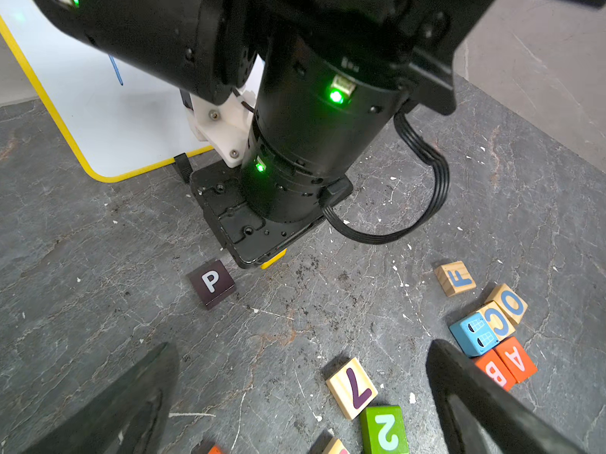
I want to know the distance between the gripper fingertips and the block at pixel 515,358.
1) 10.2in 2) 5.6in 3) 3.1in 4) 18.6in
1
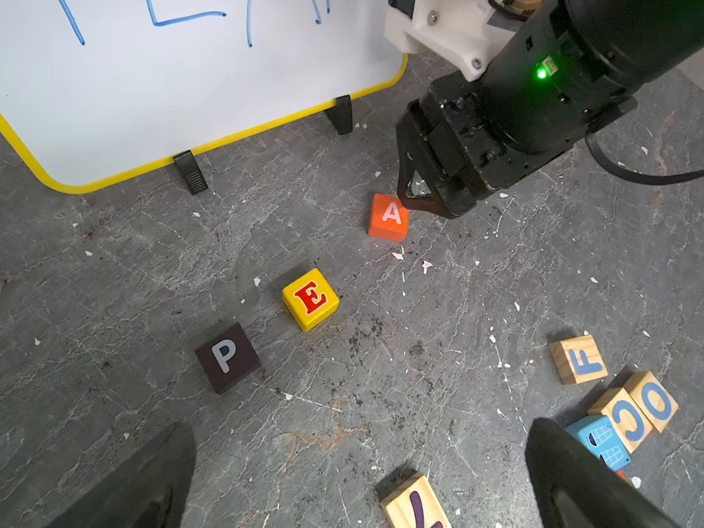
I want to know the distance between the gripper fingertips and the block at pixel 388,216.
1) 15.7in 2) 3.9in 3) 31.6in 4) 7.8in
4
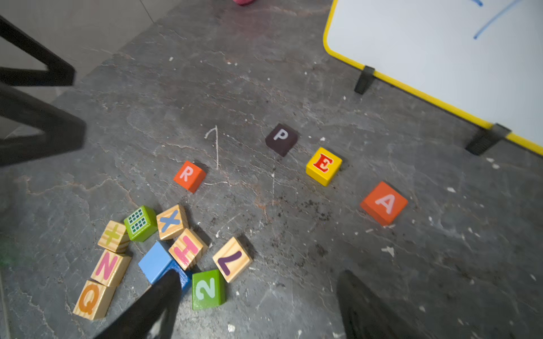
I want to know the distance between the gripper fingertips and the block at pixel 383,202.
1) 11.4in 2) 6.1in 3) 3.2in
2
